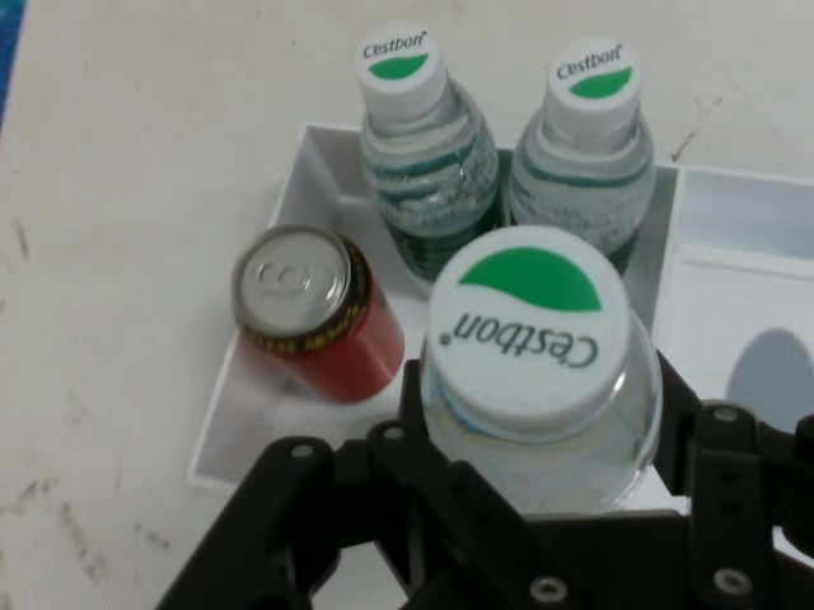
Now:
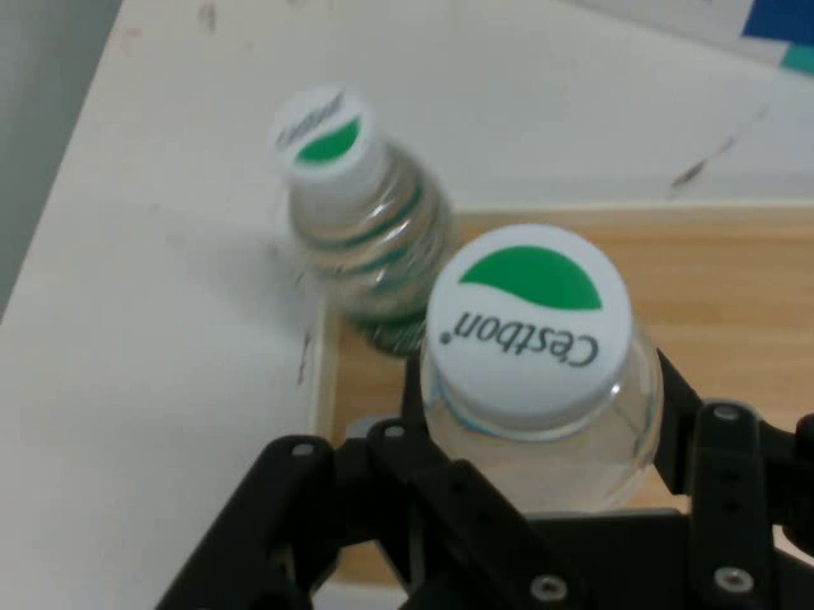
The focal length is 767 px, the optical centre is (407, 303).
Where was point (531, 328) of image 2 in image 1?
moved
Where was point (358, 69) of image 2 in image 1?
out of view
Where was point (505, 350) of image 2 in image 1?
moved
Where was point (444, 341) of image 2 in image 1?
moved
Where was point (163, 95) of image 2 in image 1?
out of view
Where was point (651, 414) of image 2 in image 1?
moved
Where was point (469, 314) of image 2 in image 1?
moved
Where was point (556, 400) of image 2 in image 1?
moved
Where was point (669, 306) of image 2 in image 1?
out of view
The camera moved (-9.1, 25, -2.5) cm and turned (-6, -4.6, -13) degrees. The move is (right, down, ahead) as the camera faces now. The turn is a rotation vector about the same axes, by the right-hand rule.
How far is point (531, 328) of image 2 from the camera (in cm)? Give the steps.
Same point in image 1: it moved, so can't triangulate
Depth by eye ≈ 14.4 cm
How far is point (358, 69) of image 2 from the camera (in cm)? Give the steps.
Same point in image 1: out of view, so can't triangulate
Depth by eye ≈ 44.6 cm
